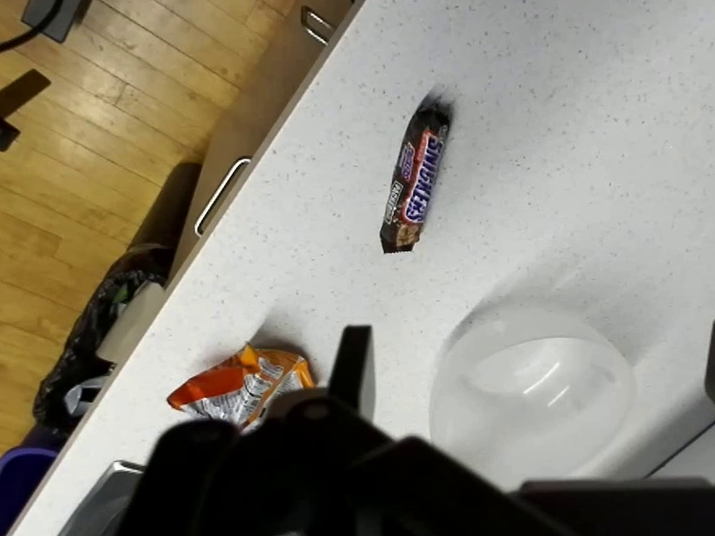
Need depth of the bowl near column 534, row 394 from the camera. Measure in cm. Leave out the unit. 65.3
Tell which is farther away: the spot at column 54, row 357 or the bar near column 417, row 178. spot at column 54, row 357
Checking: how far is the spot at column 527, row 61 from my camera right now in cm? Leave out the unit. 46.8
how far away is the spot at column 579, row 423 from the camera in this shot
Measure in cm. Leave out the unit. 66.0
Guess how far the spot at column 43, row 529 is from the lens. Measure in cm. Leave out the unit. 70.0
What distance is the spot at column 416, row 151 from the camera at in cm? Leave out the unit. 47.2
Hey, which is nearer the camera, the spot at column 602, row 425 or the spot at column 158, row 133? spot at column 602, row 425
